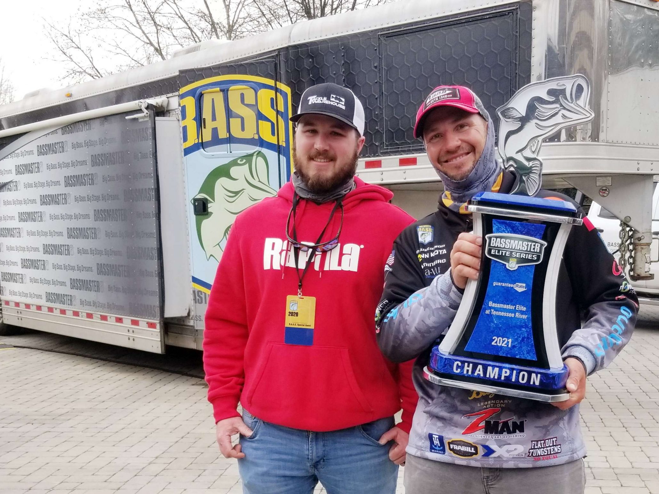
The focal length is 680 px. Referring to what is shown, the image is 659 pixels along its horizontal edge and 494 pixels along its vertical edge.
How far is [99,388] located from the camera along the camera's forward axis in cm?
644

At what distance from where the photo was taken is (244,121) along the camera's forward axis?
5.56 m

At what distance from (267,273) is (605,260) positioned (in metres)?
1.00

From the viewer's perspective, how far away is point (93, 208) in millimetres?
6741

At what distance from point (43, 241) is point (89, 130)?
5.09ft

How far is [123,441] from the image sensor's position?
15.8 ft

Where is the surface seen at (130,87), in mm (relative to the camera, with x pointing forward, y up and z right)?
(6746, 1605, -2005)

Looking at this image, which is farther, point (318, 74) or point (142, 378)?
point (142, 378)

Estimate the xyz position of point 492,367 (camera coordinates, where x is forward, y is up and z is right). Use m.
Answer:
(1.59, -0.28, 0.38)

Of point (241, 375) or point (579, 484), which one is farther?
point (241, 375)

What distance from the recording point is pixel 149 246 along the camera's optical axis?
242 inches

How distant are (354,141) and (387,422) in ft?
3.01

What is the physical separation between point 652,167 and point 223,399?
4144mm

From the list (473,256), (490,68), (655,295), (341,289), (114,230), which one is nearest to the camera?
(473,256)

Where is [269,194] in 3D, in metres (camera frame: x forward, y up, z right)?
(5.48, 0.42, -0.49)

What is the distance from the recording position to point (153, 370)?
7130mm

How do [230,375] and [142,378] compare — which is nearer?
[230,375]

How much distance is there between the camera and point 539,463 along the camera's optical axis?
1.69m

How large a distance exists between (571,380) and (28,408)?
5.35 meters

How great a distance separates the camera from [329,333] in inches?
82.5

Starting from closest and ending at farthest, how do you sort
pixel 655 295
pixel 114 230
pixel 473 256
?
pixel 473 256 < pixel 114 230 < pixel 655 295

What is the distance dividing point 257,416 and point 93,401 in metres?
4.32

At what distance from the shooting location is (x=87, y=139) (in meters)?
6.71
